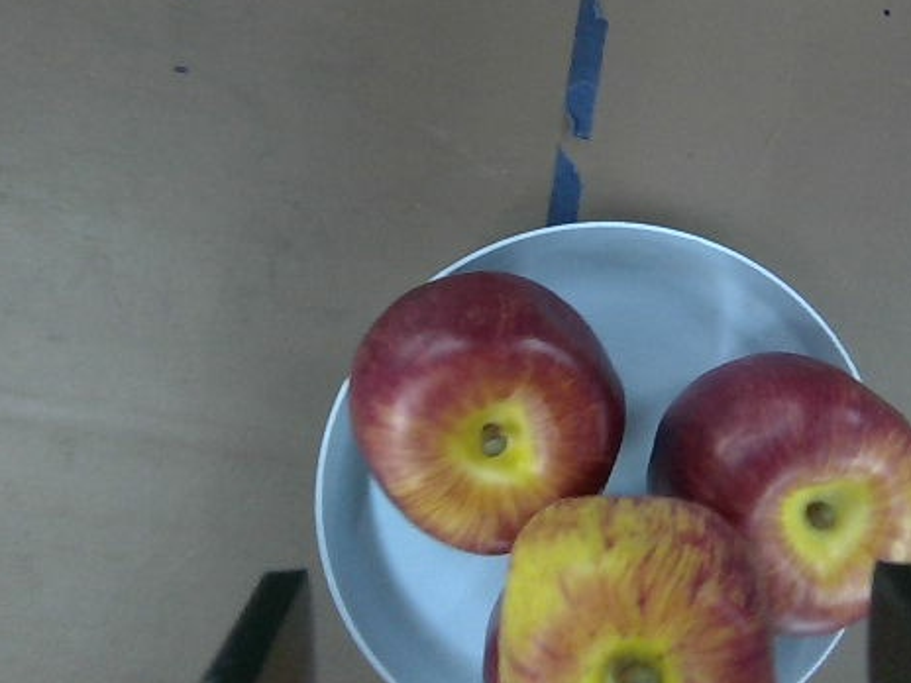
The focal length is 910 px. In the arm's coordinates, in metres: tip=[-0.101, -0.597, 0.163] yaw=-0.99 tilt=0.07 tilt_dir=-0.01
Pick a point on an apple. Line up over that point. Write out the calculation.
Apple: pixel (485, 391)
Going straight down, the gripper lands at: (566, 513)
Gap right in the image ~ -0.017 m
Gap up in the image ~ 0.021 m
Image right, in the arm's axes = (cos(yaw), sin(yaw)) = (cos(-0.99), sin(-0.99)) = (0.549, -0.836)
Image up, in the arm's axes = (-sin(yaw), cos(yaw)) = (0.836, 0.549)
Move = gap right * image right + gap up * image up = -0.017 * (0.549, -0.836) + 0.021 * (0.836, 0.549) = (0.008, 0.026) m
New position = tip + move = (-0.101, -0.597) + (0.008, 0.026) = (-0.093, -0.571) m
Length of the move = sqrt(0.008**2 + 0.026**2) = 0.027 m
Lined up already (within 0.02 m)? 0.027 >= 0.02, so no
